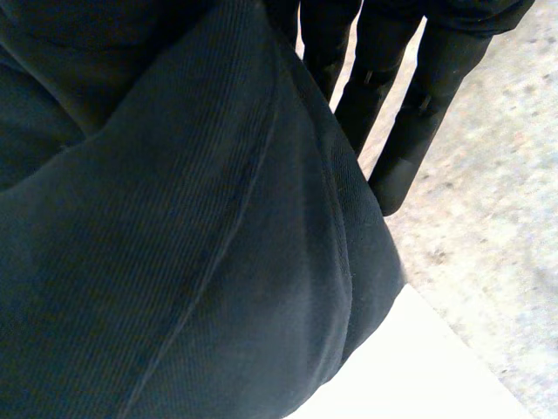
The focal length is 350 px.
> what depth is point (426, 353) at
505 mm
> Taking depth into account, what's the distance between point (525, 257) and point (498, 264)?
39 mm
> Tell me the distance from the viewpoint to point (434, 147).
594 mm
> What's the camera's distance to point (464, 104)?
578 mm
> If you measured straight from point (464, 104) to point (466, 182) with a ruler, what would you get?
134 mm
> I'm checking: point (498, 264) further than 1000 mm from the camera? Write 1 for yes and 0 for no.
0
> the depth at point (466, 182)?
569 mm
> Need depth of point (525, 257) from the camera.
527 mm
